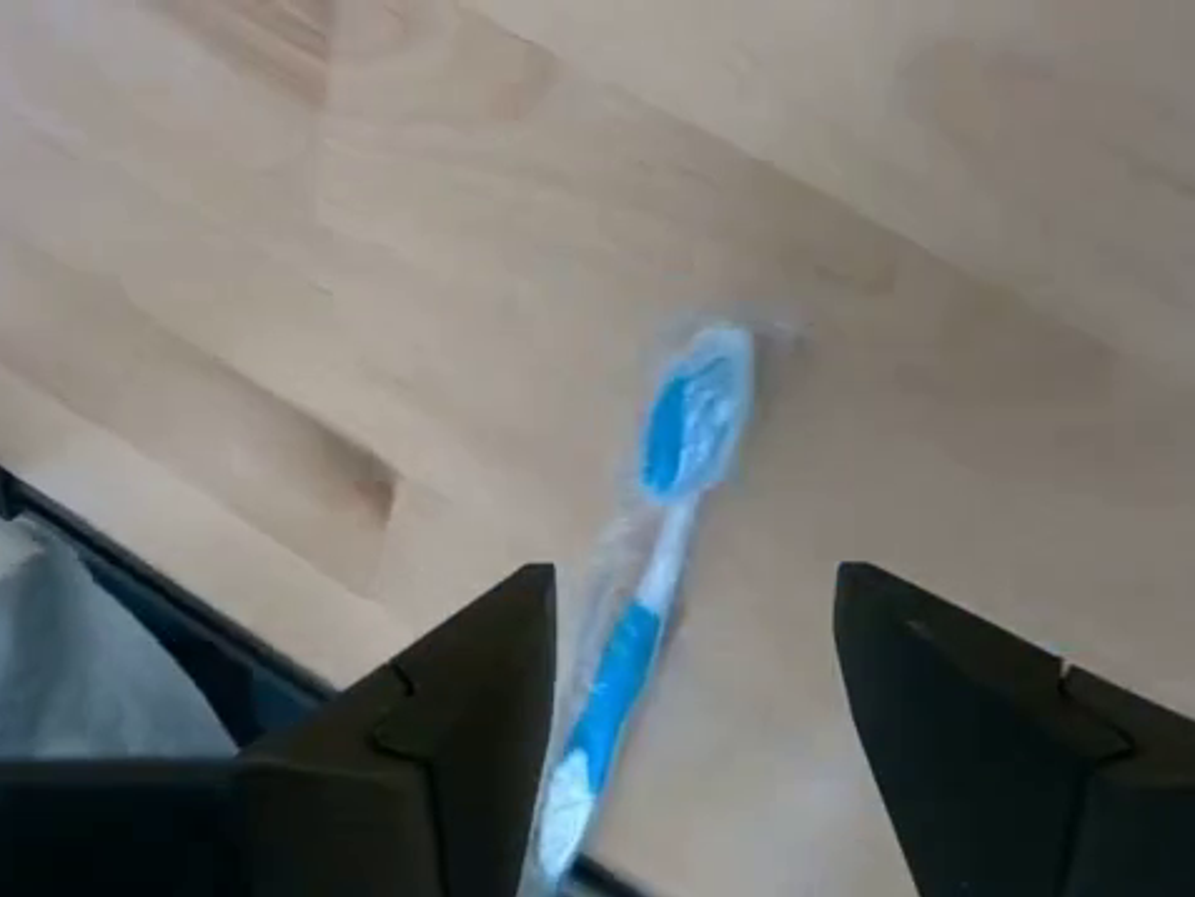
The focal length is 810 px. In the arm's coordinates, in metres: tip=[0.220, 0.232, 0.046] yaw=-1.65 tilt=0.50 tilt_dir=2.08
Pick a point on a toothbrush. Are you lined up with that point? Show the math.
Toothbrush: at (700, 412)
Going straight down, the gripper lands at: (784, 421)
Error right in the picture ≈ -0.015 m
Error up in the picture ≈ -0.001 m
Picture right, in the arm's axes = (cos(yaw), sin(yaw)) = (cos(-1.65), sin(-1.65)) = (-0.079, -0.997)
Picture up, in the arm's axes = (-sin(yaw), cos(yaw)) = (0.997, -0.079)
Move = error right × picture right + error up × picture up = -0.015 × (-0.079, -0.997) + (-0.001) × (0.997, -0.079) = (0.000, 0.015) m
Target = tip + move = (0.220, 0.232) + (0.000, 0.015) = (0.220, 0.247) m
Length of the move = √(0.000² + 0.015²) = 0.015 m
Lined up (within 0.02 m)? 0.015 < 0.02, so yes
